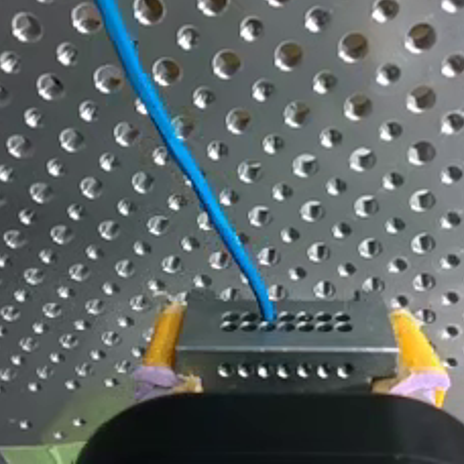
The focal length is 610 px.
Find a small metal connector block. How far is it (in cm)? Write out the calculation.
Location: (326, 349)
Edge pixels: (181, 341), (398, 349)
Size in pixels = √((398 - 181)² + (349 - 341)²) = 217 px
Real size ≈ 4.0 cm
Distance from the camera = focal length · real size / size in pixels = 610 · 4.0 / 217 = 11.2 cm
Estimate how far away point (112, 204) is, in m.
0.233
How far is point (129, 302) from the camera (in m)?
0.265
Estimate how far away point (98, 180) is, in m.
0.230
